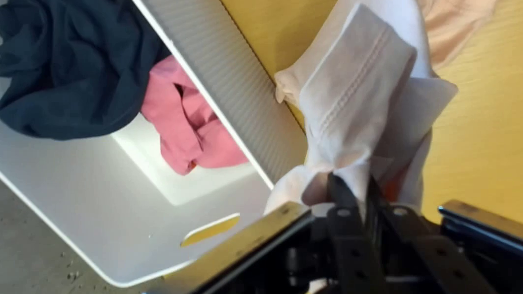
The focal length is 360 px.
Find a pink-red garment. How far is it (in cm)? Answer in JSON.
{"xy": [192, 122], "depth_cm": 43.3}
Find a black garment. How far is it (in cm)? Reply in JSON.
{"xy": [79, 58], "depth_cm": 40.6}
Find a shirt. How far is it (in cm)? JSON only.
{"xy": [356, 92], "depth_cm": 15.5}
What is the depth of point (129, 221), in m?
0.524
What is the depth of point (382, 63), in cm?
15.4
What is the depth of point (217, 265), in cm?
9.9
